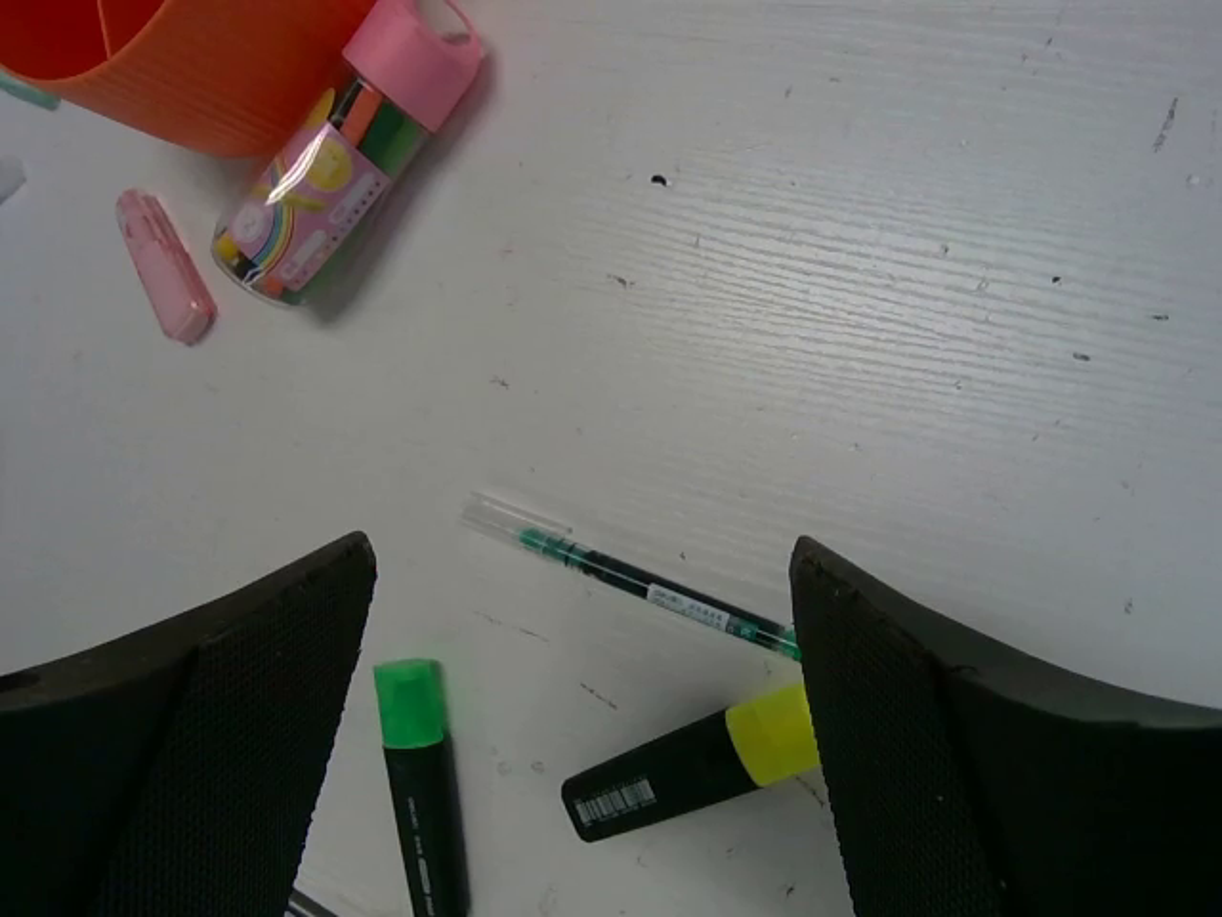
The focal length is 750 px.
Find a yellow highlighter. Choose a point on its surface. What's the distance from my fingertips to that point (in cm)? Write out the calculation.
Where the fingertips would meet: pixel (579, 553), depth ~ 14.9 cm
Yellow highlighter: pixel (757, 744), depth ~ 24.1 cm
Forward = object depth - fingertip depth = 24.1 - 14.9 = 9.2 cm
Right of the fingertips ~ 5.3 cm
Down from the fingertips ~ 7.2 cm
Total distance = sqrt(forward**2 + right**2 + down**2) = sqrt(9.2**2 + 5.3**2 + 7.2**2) = 12.8 cm
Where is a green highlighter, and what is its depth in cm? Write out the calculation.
Location: (417, 749)
Edge pixels: (391, 794), (456, 784)
Span in pixels = sqrt((456 - 391)**2 + (794 - 784)**2) = 66 px
Actual span ~ 2.6 cm
Depth = focal length * actual span / span in pixels = 750 * 2.6 / 66 = 29.5 cm
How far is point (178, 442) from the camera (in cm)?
36.6
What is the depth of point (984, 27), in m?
0.23
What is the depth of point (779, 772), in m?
0.24
